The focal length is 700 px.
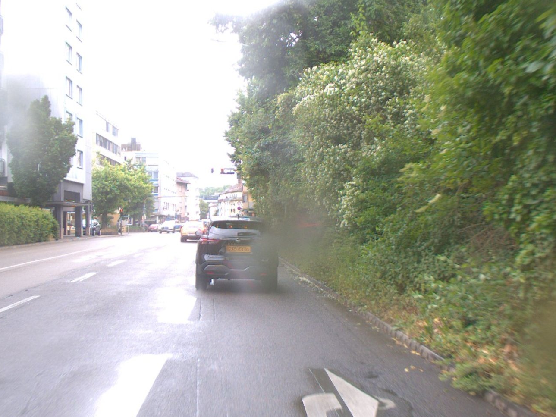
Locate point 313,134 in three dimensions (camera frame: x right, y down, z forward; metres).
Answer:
(0.90, -1.78, 17.69)

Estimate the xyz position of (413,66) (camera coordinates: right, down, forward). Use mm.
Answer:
(2801, -2793, 14476)

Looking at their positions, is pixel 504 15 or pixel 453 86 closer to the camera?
pixel 504 15

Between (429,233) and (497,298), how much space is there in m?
4.30

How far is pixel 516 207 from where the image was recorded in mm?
6885

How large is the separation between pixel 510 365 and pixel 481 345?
151 centimetres

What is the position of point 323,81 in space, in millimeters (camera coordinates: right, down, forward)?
(1015, -2717, 15732)

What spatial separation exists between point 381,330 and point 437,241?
1.84 meters

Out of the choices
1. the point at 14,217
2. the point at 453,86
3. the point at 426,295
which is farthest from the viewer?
the point at 14,217

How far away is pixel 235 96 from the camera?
54.2m

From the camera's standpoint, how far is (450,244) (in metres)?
11.1

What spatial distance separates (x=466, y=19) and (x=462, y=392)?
326cm

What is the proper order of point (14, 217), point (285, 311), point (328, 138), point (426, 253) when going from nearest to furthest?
point (426, 253), point (285, 311), point (328, 138), point (14, 217)

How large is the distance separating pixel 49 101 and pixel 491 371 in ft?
168

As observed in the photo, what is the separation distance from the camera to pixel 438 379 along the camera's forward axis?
6920 millimetres

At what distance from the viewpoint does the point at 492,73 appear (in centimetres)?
595

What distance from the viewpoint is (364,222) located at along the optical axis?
12886 mm

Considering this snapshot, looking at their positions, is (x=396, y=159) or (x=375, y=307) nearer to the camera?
(x=375, y=307)

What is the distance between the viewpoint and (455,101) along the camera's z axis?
22.4 feet

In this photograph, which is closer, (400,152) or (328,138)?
(400,152)

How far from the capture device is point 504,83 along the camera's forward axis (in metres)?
5.84

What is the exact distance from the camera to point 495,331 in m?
6.97

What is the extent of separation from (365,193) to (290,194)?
11.0 metres
